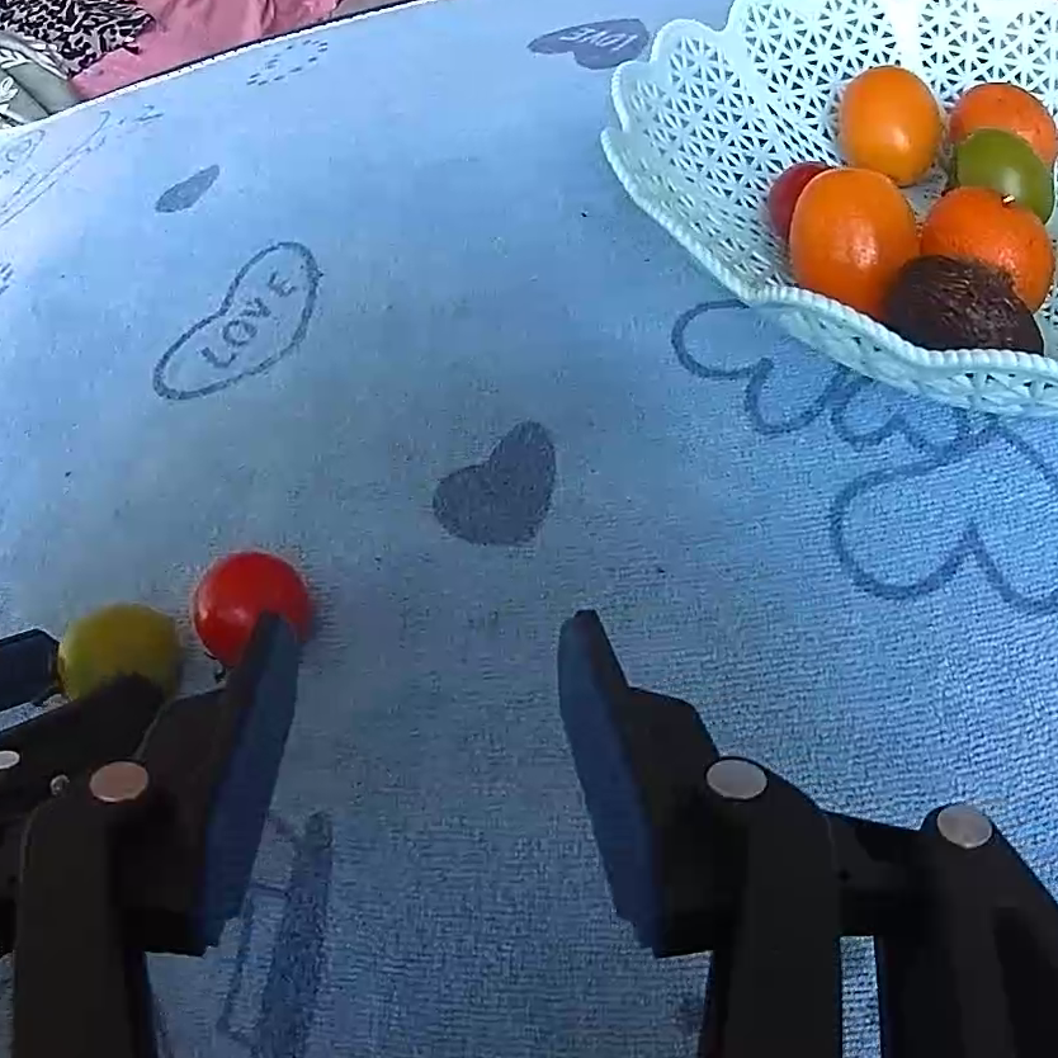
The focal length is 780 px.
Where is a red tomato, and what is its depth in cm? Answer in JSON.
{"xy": [241, 590], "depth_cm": 17.1}
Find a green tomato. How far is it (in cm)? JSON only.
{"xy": [996, 160], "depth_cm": 16.6}
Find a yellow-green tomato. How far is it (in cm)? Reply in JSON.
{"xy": [114, 641], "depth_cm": 17.4}
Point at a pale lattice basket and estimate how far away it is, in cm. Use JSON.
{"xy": [742, 103], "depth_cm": 23.2}
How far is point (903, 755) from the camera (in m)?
0.119
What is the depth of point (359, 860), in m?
0.143
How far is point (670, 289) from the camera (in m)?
0.221
